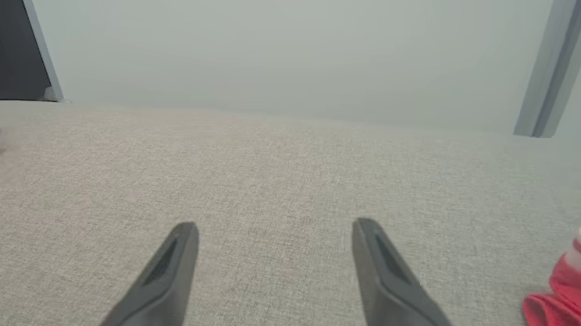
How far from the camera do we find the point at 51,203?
10.61 inches

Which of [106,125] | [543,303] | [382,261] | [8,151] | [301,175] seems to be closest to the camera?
[382,261]

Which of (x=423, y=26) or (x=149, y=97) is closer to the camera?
(x=423, y=26)

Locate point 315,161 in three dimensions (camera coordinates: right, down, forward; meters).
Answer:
(0.020, -0.001, 0.323)

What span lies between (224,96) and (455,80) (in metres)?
0.423

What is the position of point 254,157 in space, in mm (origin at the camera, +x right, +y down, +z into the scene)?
(-31, -4, 328)

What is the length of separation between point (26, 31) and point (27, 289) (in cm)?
162.9

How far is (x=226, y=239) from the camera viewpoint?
233 mm

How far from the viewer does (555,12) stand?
1.941 ft

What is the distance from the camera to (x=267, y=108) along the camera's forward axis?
771mm

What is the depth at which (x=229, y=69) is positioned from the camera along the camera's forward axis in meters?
0.753

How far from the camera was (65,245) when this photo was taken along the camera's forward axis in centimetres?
22.9

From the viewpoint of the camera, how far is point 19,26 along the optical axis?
1420 millimetres

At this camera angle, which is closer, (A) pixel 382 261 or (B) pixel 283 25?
(A) pixel 382 261

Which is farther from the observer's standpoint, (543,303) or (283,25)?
(283,25)

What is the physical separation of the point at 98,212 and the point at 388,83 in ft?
1.835

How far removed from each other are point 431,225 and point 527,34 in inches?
20.09

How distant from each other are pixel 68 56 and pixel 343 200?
805 mm

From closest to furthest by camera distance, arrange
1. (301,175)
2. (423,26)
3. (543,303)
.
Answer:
(543,303), (301,175), (423,26)

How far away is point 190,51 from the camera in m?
0.757

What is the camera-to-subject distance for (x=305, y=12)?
67.4 cm

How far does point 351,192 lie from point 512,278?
0.368 ft

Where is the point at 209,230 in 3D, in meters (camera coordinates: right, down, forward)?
(-0.052, 0.043, 0.240)
